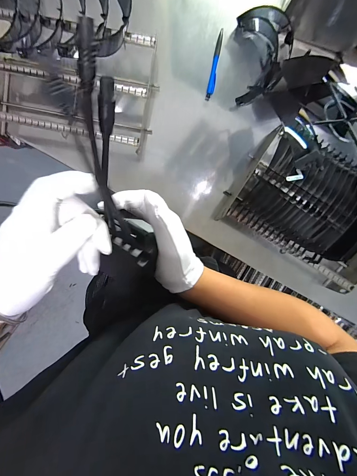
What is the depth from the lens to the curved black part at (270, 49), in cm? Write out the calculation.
Edges: (264, 5), (264, 94)
Physical size parallel to the image plane ≈ 17.3 cm
Size in the image = 94 − 5 = 89 px
Focal length ≈ 240 px
Depth = focal length × physical size / size in the image = 240 × 17.3 / 89 = 46.7 cm
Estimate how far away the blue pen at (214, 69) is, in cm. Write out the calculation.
Edges: (223, 29), (208, 100)
Physical size parallel to the image plane ≈ 14.7 cm
Size in the image = √((223 − 208)² + (100 − 29)²) = 73 px
Depth = focal length × physical size / size in the image = 240 × 14.7 / 73 = 48.3 cm
